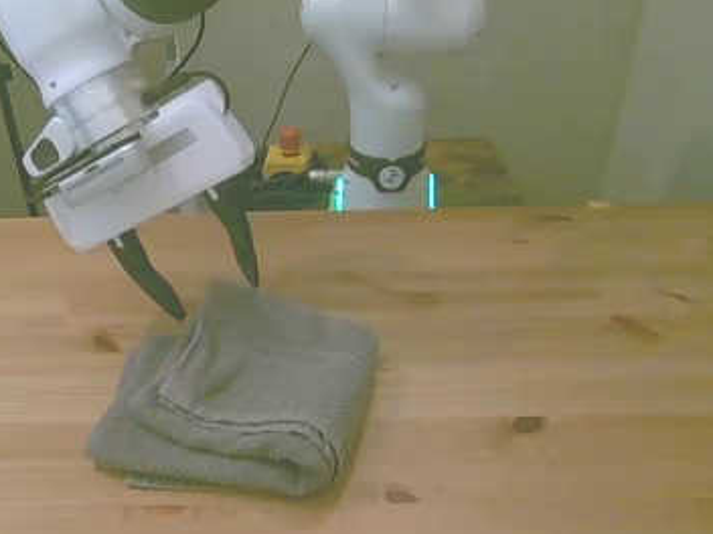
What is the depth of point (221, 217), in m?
0.699
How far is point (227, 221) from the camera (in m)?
0.699
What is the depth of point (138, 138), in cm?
68.3
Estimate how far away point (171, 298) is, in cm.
75.7
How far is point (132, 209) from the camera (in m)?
0.712
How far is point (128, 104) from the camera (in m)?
0.667
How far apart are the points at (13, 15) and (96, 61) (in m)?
0.073
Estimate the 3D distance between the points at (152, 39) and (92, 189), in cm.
14.2
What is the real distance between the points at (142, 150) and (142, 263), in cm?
11.0
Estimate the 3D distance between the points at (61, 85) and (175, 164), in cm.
11.2
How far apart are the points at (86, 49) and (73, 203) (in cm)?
14.3
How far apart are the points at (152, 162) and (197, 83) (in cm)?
7.8
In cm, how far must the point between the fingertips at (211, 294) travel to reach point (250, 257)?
5.3
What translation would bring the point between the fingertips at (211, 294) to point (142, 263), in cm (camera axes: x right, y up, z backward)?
-6.3, 2.8, 0.6
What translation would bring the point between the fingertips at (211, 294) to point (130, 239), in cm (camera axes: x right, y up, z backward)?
-7.4, 5.1, 1.0
